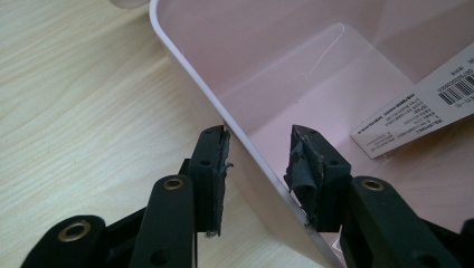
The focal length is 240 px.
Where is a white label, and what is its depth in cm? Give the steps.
Pixel: (432, 105)
Endpoints: (412, 89), (439, 127)
Size in pixels = sqrt((439 - 412)^2 + (127 - 89)^2) = 47 px
Actual size ≈ 3.0 cm
Distance from the camera = focal length * actual size / size in pixels = 240 * 3.0 / 47 = 15.3 cm
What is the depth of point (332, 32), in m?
0.265
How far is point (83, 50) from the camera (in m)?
0.244
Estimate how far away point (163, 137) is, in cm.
21.9
